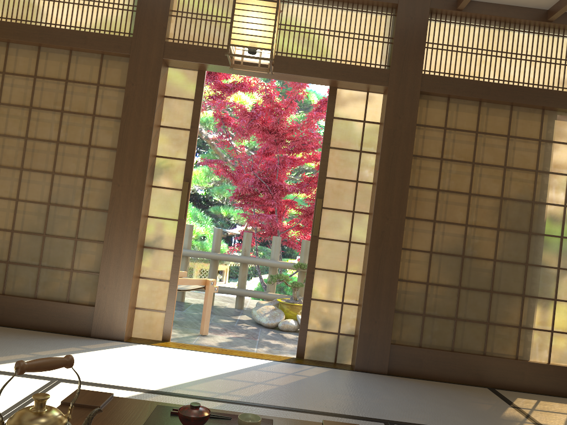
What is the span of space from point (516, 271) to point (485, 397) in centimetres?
103

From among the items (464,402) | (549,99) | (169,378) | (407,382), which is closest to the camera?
(169,378)

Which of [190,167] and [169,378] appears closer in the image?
[169,378]

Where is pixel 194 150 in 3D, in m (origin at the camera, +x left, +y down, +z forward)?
(0.73, -0.51, 4.02)

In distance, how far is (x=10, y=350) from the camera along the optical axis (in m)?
3.20

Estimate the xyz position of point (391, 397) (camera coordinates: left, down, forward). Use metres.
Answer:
(-0.71, 1.21, 3.22)

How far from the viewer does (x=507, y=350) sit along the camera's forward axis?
3.87 m

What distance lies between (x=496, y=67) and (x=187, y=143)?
258 centimetres

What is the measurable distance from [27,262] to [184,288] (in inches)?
56.2

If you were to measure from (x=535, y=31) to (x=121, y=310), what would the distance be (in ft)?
13.0

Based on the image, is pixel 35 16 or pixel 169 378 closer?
pixel 169 378

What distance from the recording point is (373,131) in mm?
4047

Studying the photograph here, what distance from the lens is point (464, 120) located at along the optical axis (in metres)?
3.94

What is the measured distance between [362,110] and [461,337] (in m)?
1.99

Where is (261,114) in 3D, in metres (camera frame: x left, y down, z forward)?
(0.31, -1.36, 6.79)

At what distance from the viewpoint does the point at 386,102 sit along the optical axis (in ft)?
12.7

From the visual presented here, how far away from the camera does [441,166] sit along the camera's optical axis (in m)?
3.92

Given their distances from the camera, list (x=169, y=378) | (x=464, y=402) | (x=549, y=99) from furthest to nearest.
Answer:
1. (x=549, y=99)
2. (x=464, y=402)
3. (x=169, y=378)

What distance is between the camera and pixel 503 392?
12.1 ft

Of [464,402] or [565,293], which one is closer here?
[464,402]

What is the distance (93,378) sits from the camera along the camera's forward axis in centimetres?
287

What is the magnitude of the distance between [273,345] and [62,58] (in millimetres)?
3119

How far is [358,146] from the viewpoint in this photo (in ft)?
13.3
